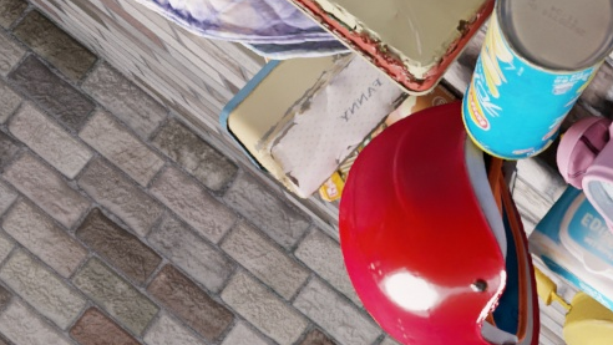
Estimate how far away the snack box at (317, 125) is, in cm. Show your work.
Opposite edges: (379, 70), (276, 179)
Actual span: about 14.1 cm
Span in the image = sqrt((379 - 276)^2 + (179 - 70)^2) = 150 px
Focal length: about 1140 px
Depth = focal length * actual span / span in the image = 1140 * 14.1 / 150 = 107.2 cm
